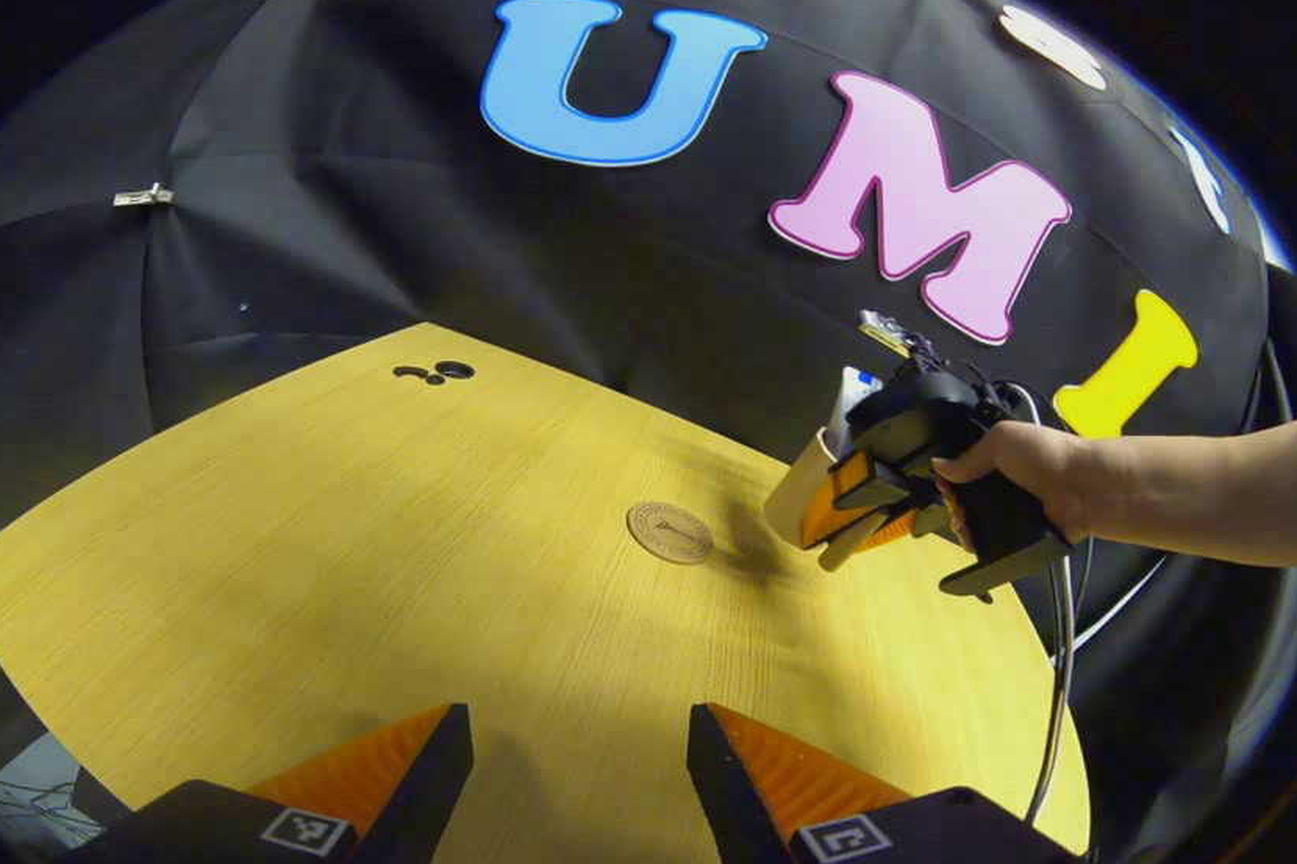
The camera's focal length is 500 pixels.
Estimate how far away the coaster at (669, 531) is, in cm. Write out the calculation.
Physical size ≈ 9.0 cm
Opposite edges: (629, 512), (711, 553)
Size in pixels = √((711 - 629)² + (553 - 512)²) = 92 px
Depth = focal length · physical size / size in pixels = 500 · 9.0 / 92 = 48.9 cm
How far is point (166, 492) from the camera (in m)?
0.282
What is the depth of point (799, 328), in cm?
56.8
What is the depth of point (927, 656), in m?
0.412
